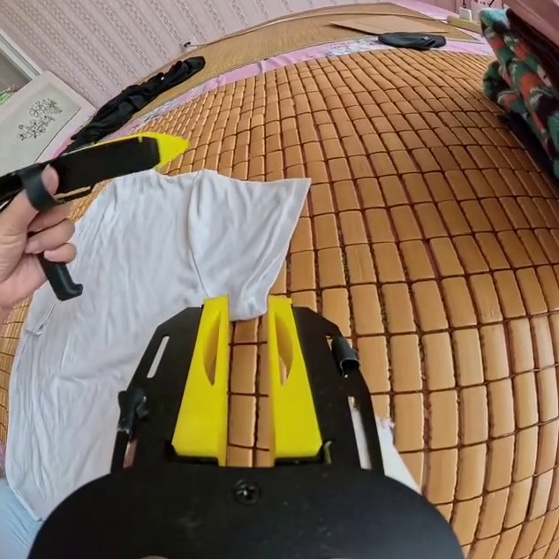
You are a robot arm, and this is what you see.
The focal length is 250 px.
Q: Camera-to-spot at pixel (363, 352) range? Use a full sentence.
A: The distance between the lens and the spot at pixel (363, 352) is 0.16 m.
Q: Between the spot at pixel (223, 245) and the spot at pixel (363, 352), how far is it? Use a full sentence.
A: The distance of the spot at pixel (363, 352) from the spot at pixel (223, 245) is about 0.16 m.
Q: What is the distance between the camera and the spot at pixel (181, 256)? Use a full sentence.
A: From where the picture was taken, the spot at pixel (181, 256) is about 0.25 m away.
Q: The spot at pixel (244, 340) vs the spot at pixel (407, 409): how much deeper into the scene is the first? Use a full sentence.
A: With the spot at pixel (407, 409) set to zero depth, the spot at pixel (244, 340) sits at 0.05 m.
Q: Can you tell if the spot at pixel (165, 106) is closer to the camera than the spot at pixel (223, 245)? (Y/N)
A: N
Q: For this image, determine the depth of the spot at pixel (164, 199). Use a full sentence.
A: Seen from the camera, the spot at pixel (164, 199) lies at a depth of 0.31 m.
